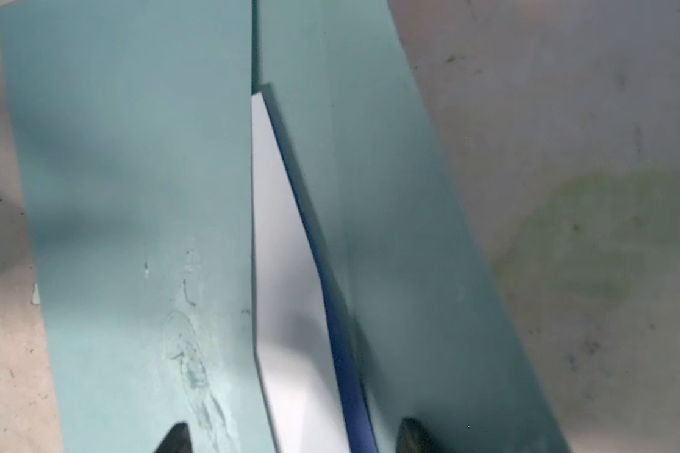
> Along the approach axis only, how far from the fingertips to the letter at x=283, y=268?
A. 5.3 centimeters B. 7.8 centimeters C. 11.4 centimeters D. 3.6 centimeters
D
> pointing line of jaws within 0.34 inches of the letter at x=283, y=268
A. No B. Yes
A
